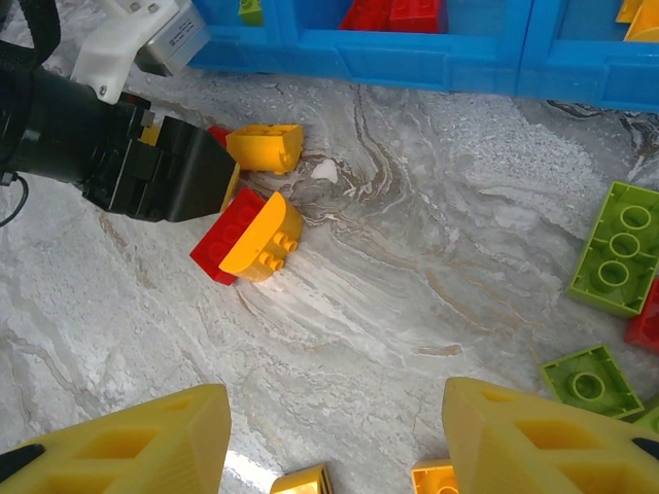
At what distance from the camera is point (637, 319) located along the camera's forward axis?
19.3 cm

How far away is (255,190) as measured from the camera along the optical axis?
12.31 inches

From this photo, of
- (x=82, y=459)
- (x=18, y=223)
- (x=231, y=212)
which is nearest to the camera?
(x=82, y=459)

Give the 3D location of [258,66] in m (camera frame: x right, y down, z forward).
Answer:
(-0.056, -0.140, 0.309)

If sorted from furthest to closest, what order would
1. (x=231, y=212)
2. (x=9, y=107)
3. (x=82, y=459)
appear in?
(x=231, y=212) → (x=9, y=107) → (x=82, y=459)

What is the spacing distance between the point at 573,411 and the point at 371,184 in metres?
0.223

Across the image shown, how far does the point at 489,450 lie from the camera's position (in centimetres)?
6.8

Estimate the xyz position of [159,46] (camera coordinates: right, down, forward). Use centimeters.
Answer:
(-9.8, -11.4, 22.7)

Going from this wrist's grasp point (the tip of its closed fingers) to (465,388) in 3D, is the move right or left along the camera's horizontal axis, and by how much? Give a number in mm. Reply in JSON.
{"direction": "right", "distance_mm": 27}

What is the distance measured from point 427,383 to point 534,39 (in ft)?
0.634

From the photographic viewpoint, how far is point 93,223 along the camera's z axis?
1.187 feet

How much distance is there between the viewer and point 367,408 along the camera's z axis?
0.238m

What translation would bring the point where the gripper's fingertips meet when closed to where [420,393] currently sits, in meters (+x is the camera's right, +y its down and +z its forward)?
(0.051, 0.049, 0.138)

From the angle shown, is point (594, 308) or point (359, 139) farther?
point (359, 139)

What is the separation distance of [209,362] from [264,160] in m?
0.148

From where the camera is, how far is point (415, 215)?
26.5cm

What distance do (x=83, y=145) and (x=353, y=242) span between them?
0.548 feet

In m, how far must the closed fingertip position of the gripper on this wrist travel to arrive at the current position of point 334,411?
0.164

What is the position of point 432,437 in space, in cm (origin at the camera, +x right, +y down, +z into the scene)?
(5.7, 10.6, 22.2)

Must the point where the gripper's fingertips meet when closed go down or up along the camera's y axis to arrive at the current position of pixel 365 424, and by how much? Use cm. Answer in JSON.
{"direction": "down", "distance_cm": 6.9}

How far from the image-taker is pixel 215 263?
279 millimetres

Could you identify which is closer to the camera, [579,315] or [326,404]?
[579,315]

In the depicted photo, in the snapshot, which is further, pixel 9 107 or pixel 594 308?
pixel 594 308

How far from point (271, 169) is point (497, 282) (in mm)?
173

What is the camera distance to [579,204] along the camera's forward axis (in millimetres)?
234

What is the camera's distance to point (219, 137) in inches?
12.21

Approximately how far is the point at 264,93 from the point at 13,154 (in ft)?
0.647
